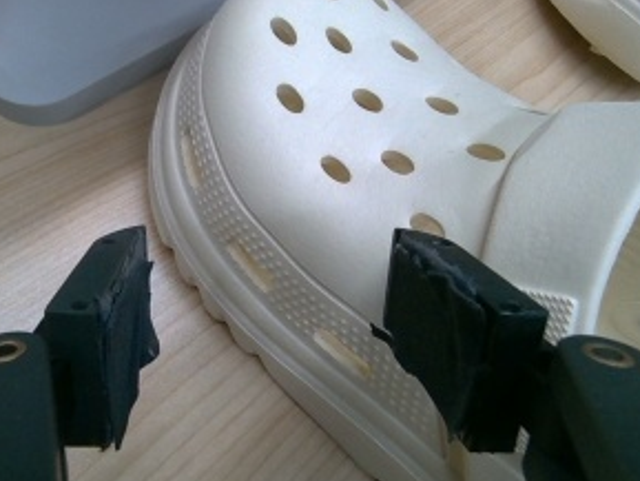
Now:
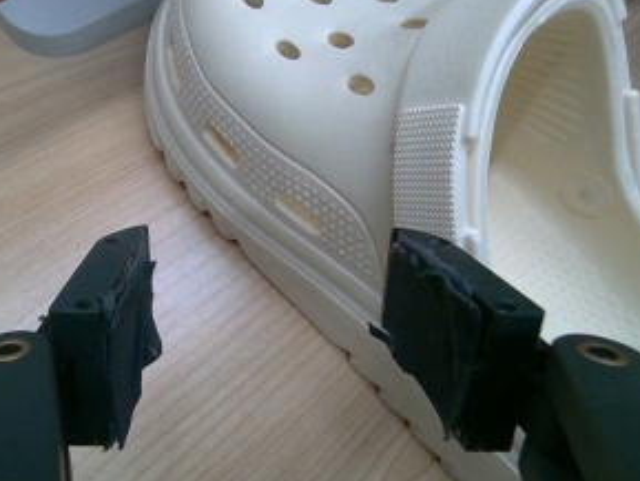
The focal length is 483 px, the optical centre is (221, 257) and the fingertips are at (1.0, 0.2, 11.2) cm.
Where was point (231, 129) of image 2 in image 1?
[264, 253]
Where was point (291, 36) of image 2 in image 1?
[338, 152]
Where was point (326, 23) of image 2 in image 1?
[379, 138]
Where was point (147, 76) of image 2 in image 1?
[155, 162]
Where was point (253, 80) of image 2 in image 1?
[294, 204]
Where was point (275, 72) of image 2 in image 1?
[322, 197]
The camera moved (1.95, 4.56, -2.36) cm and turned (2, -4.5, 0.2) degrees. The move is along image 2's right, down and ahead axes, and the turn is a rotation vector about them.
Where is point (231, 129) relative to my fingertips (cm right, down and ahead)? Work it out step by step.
In image 1: (264, 253)
Lens distortion: small
Corrected for the turn = (264, 253) rotated by (-2, 4.5, -0.2) degrees = (303, 270)
Disparity in y = 270 - 129 = 141 px
Pixels from centre = 270 - 257 = 13 px
Depth = (focal length × move down - pixels from centre × move ahead) / disparity = (483 × 4.56 - 13 × (-2.36)) / 141 = (2202.48 - (-30.68)) / 141 = 2233.16 / 141 = 15.8 cm
Right of the camera = (x - centre x) × depth / focal length = (231 - 221) × 15.8 / 483 = 0.3 cm
Down from the camera = (y - centre y) × depth / focal length = (129 - 257) × 15.8 / 483 = -4.2 cm
Offset = (right, down, depth) - fingertips = (0.3, -4.2, 15.8) - (1.0, 0.2, 11.2) = (-0.7, -4.4, 4.6) cm
Between the fingers? no
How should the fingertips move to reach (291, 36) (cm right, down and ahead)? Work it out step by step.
In image 1: (338, 152)
Lens distortion: small
Corrected for the turn = (338, 152) rotated by (-2, 4.5, -0.2) degrees = (378, 167)
Disparity in y = 167 - 36 = 131 px
Pixels from centre = 167 - 257 = -90 px
Depth = (focal length × move down - pixels from centre × move ahead) / disparity = (483 × 4.56 - (-90) × (-2.36)) / 131 = (2202.48 - 212.4) / 131 = 1990.08 / 131 = 15.2 cm
Right of the camera = (x - centre x) × depth / focal length = (291 - 221) × 15.2 / 483 = 2.2 cm
Down from the camera = (y - centre y) × depth / focal length = (36 - 257) × 15.2 / 483 = -7.0 cm
Offset = (right, down, depth) - fingertips = (2.2, -7.0, 15.2) - (1.0, 0.2, 11.2) = (1.2, -7.2, 4.0) cm
Between the fingers? no
